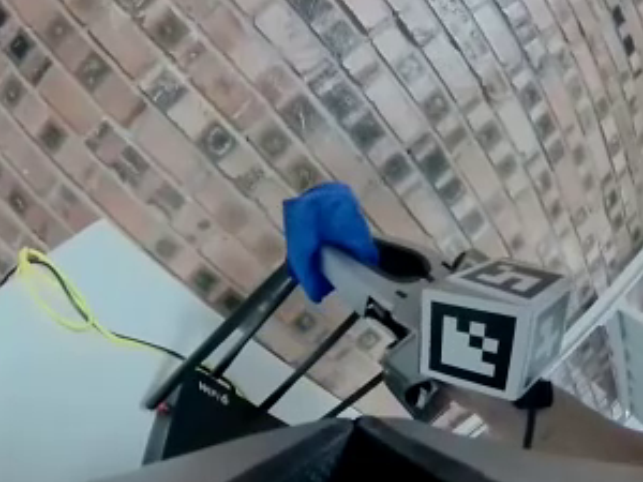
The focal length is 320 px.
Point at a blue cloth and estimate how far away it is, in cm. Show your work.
Position in the image: (324, 217)
Edge pixels: (287, 258), (362, 221)
Apparent size = sqrt((362 - 287)^2 + (258 - 221)^2) = 84 px
Physical size: about 7.6 cm
Depth = focal length * physical size / apparent size = 320 * 7.6 / 84 = 29.0 cm
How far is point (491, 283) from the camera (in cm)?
19.2
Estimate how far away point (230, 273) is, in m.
0.526
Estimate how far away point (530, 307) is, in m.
0.159
